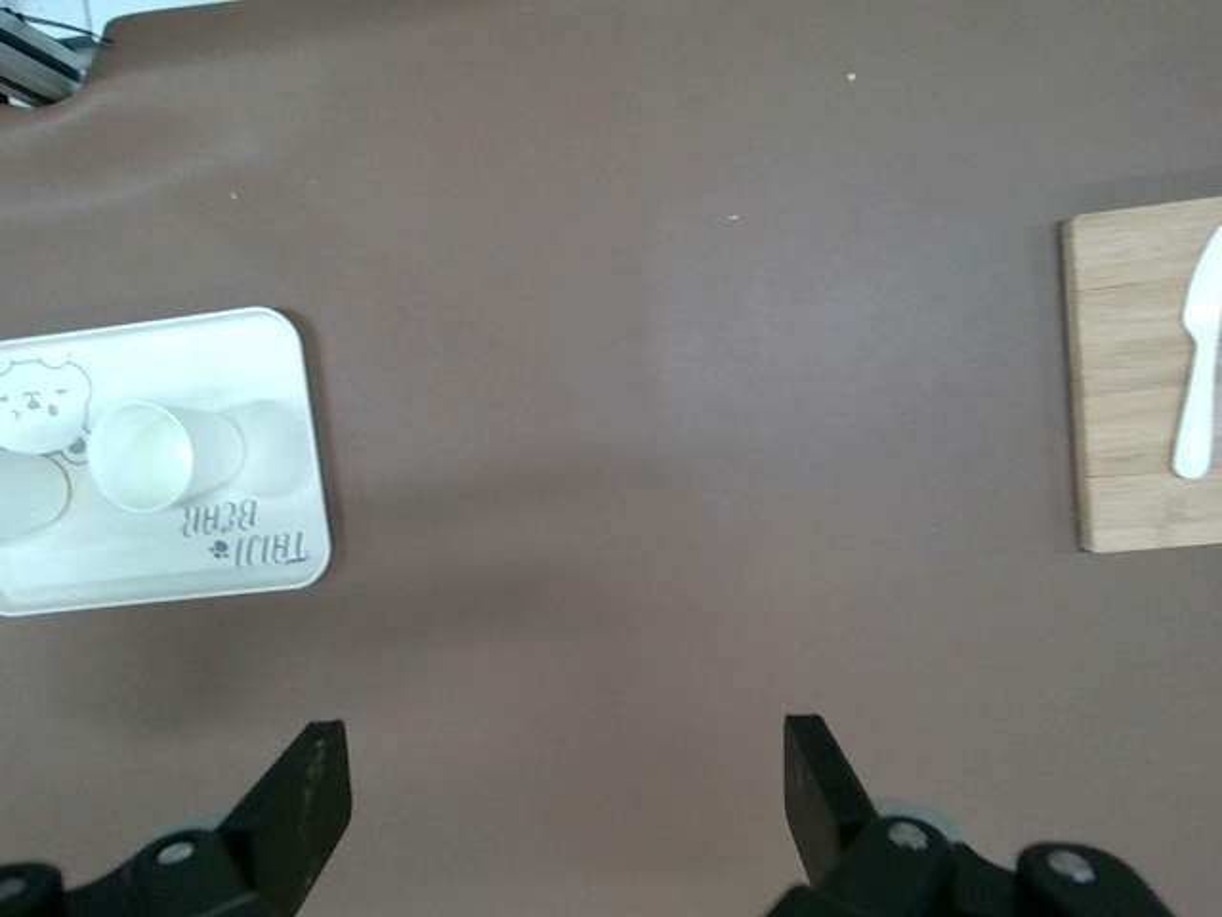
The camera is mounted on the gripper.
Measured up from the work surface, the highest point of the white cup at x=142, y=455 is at 0.075 m.
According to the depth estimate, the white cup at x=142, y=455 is 0.545 m from the camera.
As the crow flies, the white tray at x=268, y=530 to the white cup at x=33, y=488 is 0.202 m.
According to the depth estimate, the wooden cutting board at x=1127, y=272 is 0.506 m from the camera.
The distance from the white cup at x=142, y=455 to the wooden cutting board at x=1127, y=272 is 0.719 m.
